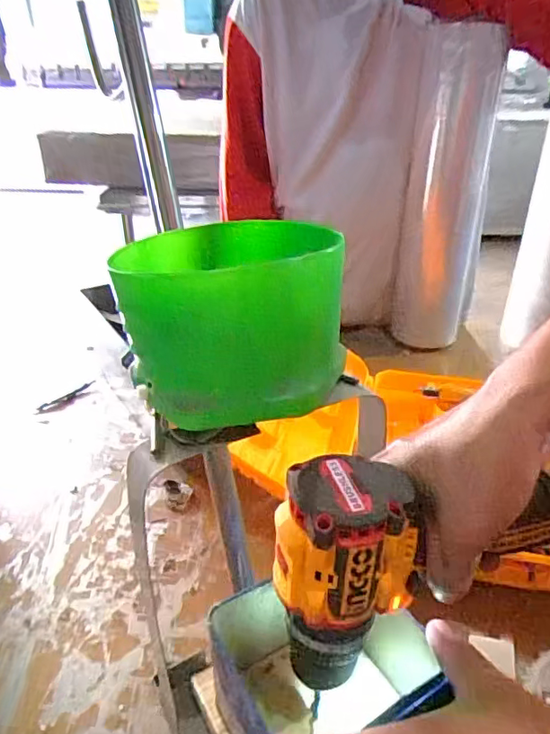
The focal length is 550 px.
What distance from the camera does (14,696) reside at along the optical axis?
18.59 inches

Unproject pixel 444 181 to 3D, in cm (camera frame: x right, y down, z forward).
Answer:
(27.5, -30.1, 88.9)

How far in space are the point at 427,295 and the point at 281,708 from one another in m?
0.763

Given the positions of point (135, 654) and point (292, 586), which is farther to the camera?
point (135, 654)

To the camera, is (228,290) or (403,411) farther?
(403,411)

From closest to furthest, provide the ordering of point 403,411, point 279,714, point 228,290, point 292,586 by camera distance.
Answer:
point 228,290 → point 292,586 → point 279,714 → point 403,411

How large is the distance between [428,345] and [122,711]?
778 mm

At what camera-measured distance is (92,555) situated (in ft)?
1.968

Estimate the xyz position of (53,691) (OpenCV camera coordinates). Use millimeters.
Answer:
(-192, 281, 475)

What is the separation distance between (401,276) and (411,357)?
0.476ft

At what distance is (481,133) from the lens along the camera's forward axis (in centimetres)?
83.4

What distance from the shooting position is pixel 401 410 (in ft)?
2.588

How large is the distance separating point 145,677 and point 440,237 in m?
0.783

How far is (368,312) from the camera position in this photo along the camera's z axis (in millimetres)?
1013

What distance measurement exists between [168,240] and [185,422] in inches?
4.22

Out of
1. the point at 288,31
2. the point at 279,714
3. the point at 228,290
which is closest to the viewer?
the point at 228,290

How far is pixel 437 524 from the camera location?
284 millimetres

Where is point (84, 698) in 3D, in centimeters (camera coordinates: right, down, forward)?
(-16.3, 28.3, 46.9)

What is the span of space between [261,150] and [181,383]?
80.8cm

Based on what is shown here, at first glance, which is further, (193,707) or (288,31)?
(288,31)

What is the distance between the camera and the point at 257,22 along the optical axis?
2.991 ft

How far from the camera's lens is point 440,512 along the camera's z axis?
28.4 centimetres

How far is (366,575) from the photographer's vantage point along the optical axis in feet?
0.892
